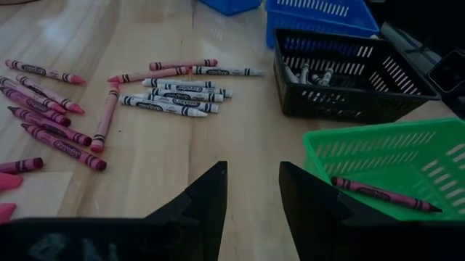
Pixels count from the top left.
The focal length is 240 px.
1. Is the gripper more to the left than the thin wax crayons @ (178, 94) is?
no
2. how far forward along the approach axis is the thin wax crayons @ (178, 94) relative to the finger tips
Approximately 158 mm.
